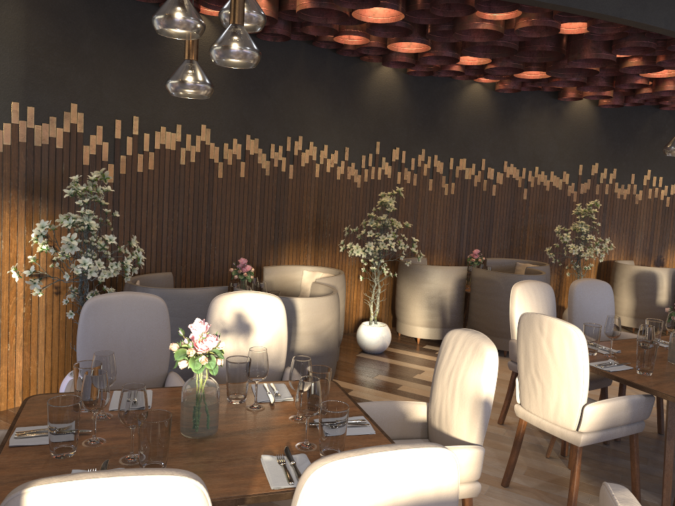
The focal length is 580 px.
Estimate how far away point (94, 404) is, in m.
1.915
